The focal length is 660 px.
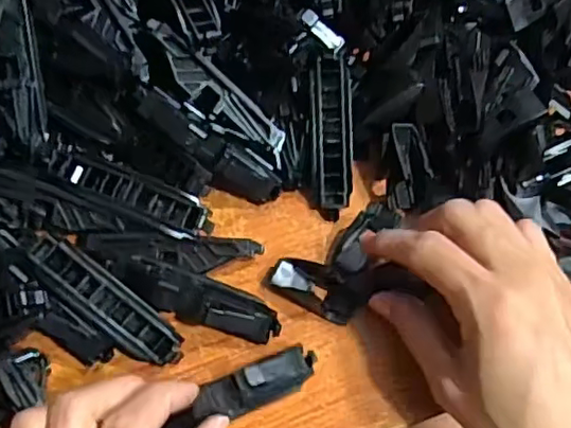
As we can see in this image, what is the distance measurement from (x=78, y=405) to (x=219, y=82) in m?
0.150

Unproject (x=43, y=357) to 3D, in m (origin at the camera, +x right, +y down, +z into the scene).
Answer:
(-0.106, 0.063, 0.294)

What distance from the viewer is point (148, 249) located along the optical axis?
0.996 feet

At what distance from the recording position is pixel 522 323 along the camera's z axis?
0.231 meters

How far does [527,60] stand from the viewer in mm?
340

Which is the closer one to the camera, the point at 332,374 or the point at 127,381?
the point at 127,381

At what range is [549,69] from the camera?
1.128ft

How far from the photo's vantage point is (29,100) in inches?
11.55

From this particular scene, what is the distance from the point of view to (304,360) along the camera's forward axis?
28.7 cm

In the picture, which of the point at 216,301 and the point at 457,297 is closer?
the point at 457,297

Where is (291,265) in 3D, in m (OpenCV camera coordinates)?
(0.003, 0.024, 0.309)

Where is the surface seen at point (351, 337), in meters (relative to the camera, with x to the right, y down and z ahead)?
(0.030, 0.056, 0.299)

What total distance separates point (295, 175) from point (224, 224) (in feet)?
0.139

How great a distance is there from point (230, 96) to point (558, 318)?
0.559 feet

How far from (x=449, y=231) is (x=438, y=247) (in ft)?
0.052

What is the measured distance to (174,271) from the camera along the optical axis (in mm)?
298

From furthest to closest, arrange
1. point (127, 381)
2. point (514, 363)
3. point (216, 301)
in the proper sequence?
point (216, 301) > point (127, 381) > point (514, 363)

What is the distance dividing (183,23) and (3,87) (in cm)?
8.2

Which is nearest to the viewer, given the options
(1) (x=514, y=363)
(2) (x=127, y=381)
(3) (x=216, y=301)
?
(1) (x=514, y=363)

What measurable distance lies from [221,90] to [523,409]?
0.609 feet

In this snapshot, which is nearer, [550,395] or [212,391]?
[550,395]

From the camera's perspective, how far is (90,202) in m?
0.305

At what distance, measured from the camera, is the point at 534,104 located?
12.20 inches
